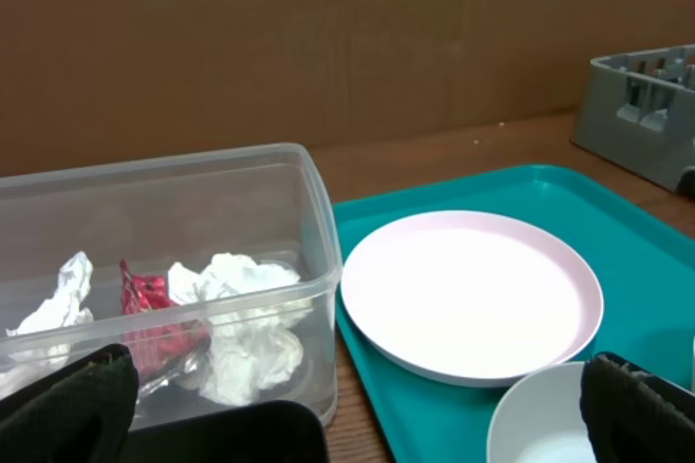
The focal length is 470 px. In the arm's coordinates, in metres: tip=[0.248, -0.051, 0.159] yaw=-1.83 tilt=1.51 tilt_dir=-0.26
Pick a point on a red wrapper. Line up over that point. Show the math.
Red wrapper: at (161, 346)
Where the gripper would land: below the image
Gap right in the image ≈ -0.099 m
Gap up in the image ≈ 0.095 m
Image right, in the arm's axes = (cos(yaw), sin(yaw)) = (cos(-1.83), sin(-1.83)) = (-0.256, -0.967)
Image up, in the arm's axes = (-sin(yaw), cos(yaw)) = (0.967, -0.256)
Move = gap right × image right + gap up × image up = -0.099 × (-0.256, -0.967) + 0.095 × (0.967, -0.256) = (0.117, 0.071) m
New position = tip + move = (0.248, -0.051) + (0.117, 0.071) = (0.365, 0.020) m
Distance to move = √(0.117² + 0.071²) = 0.137 m
Lined up to begin with (within 0.02 m)? 0.137 ≥ 0.02, so no
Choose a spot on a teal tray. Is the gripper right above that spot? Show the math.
Teal tray: at (668, 281)
Where the gripper would land: below the image
Gap right in the image ≈ 0.236 m
Gap up in the image ≈ 0.221 m
Image right, in the arm's axes = (cos(yaw), sin(yaw)) = (cos(-1.83), sin(-1.83)) = (-0.256, -0.967)
Image up, in the arm's axes = (-sin(yaw), cos(yaw)) = (0.967, -0.256)
Move = gap right × image right + gap up × image up = 0.236 × (-0.256, -0.967) + 0.221 × (0.967, -0.256) = (0.153, -0.285) m
New position = tip + move = (0.248, -0.051) + (0.153, -0.285) = (0.401, -0.336) m
Distance to move = √(0.153² + (-0.285)²) = 0.323 m
Lined up (within 0.02 m)? 0.323 ≥ 0.02, so no
